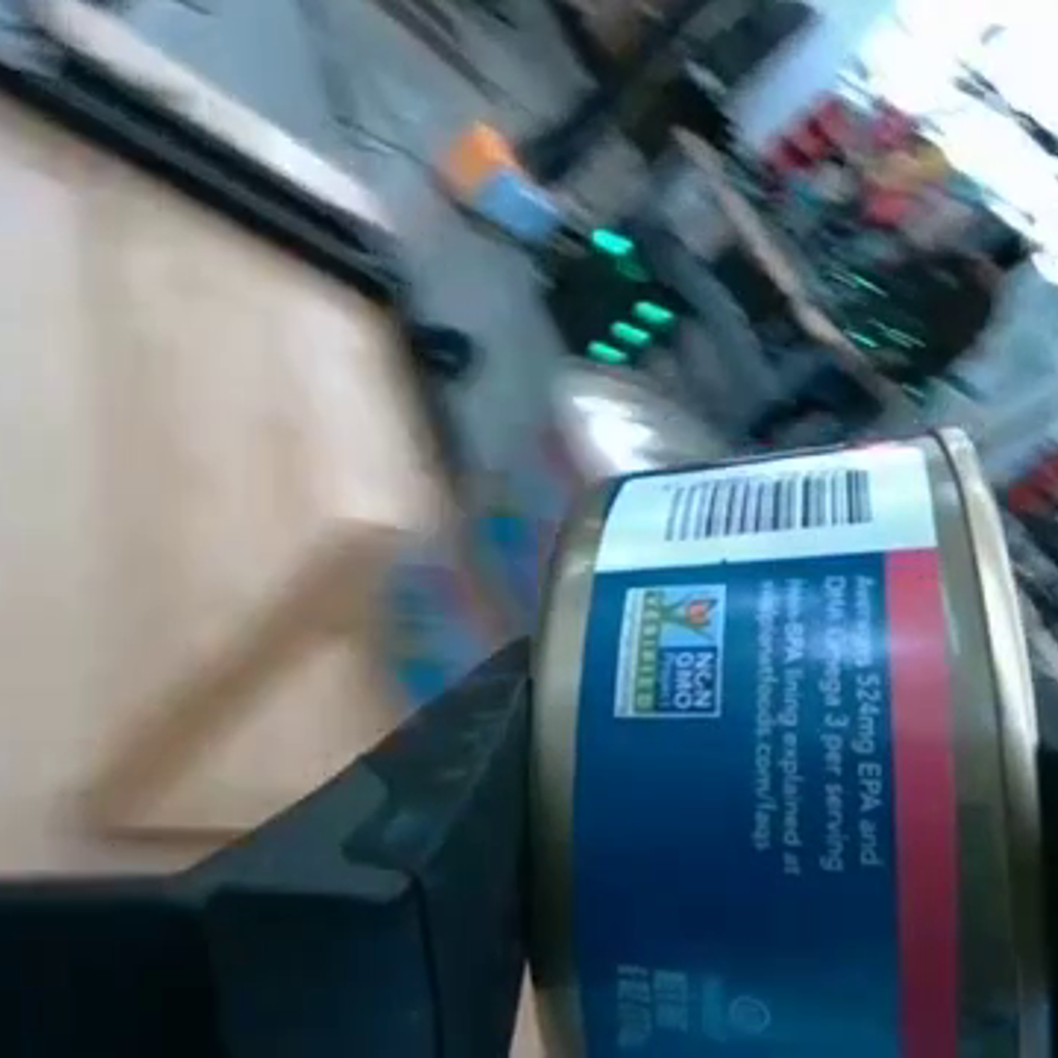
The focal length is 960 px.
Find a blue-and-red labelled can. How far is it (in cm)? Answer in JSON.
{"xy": [786, 771], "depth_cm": 8.0}
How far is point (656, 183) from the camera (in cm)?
385.5
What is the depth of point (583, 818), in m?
0.084
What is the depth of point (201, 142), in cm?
71.9
